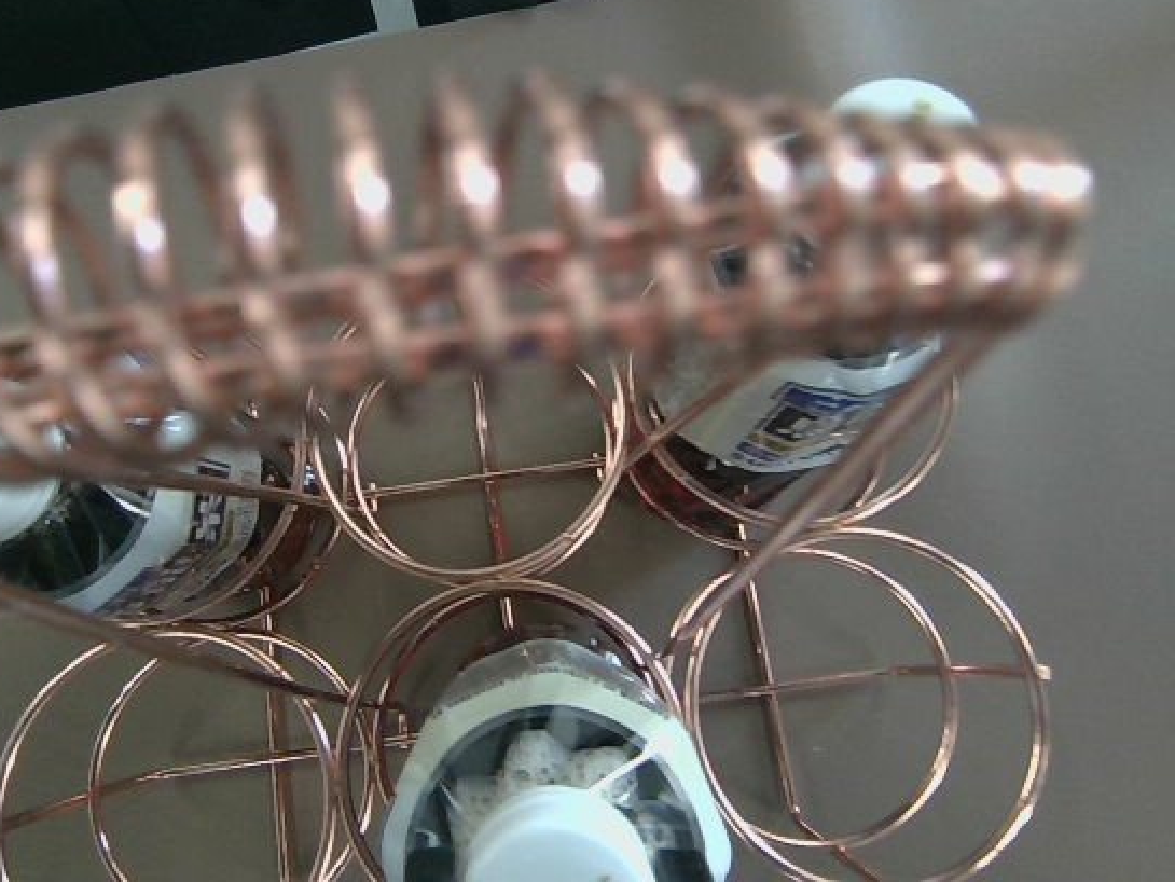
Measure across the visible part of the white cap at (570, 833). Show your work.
Physical size ≈ 2.7 cm
Endpoints: (477, 833), (637, 833)
Apparent size = 637 - 477 = 160 px
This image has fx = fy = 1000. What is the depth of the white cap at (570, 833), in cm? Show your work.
Distance from the camera = focal length * physical size / apparent size = 1000 * 2.7 / 160 = 16.9 cm
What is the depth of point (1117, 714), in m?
0.35
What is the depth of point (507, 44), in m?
0.42
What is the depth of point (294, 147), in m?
0.42
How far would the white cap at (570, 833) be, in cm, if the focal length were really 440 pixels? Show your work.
Distance from the camera = focal length * physical size / apparent size = 440 * 2.7 / 160 = 7.4 cm
